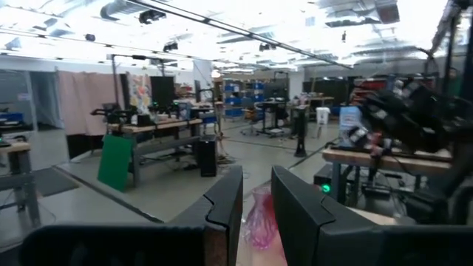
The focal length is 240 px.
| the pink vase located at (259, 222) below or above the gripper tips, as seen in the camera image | below |
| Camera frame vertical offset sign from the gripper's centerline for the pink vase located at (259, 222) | down |
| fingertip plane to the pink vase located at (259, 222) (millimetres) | 259 |
